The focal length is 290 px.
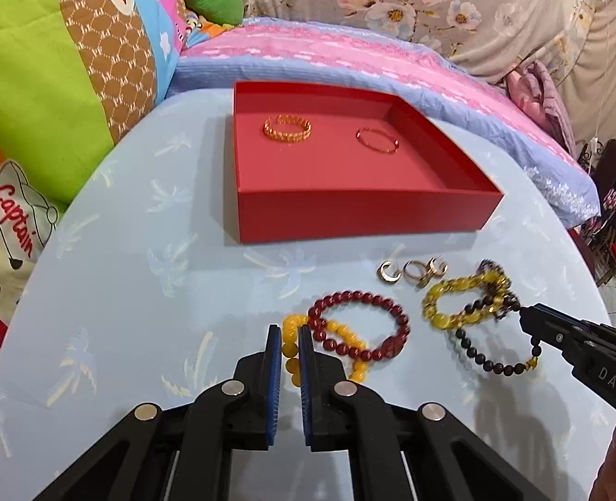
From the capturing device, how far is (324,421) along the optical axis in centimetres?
6.4

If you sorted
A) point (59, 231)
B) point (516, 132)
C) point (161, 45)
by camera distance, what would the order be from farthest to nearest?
point (516, 132) > point (161, 45) > point (59, 231)

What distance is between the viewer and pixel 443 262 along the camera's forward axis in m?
0.225

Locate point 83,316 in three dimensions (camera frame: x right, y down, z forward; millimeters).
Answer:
(-151, 44, 144)

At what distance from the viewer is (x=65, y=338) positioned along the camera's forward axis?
0.429ft

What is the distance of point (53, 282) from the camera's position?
152 millimetres

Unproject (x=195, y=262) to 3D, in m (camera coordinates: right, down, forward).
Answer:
(-0.079, 0.008, 0.189)

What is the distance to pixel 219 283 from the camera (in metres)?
0.182

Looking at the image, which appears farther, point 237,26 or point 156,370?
point 237,26

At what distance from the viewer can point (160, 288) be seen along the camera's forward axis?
17.1cm

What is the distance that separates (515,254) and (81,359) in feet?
1.303

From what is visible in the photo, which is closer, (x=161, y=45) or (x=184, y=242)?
(x=184, y=242)

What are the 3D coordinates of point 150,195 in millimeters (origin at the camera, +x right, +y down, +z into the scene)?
(-141, -51, 226)

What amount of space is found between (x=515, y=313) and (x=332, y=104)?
34.2 centimetres

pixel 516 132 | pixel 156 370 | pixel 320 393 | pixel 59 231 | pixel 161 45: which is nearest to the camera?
pixel 320 393

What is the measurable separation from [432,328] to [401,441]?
0.142 m

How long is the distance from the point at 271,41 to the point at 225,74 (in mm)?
263

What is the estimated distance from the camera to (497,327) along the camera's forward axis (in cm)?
19.2

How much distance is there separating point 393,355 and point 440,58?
4.317 ft

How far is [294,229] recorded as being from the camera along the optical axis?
0.201m

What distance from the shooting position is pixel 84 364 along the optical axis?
0.411 feet

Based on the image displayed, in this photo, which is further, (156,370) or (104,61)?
(104,61)

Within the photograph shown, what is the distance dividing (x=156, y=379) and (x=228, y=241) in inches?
4.39
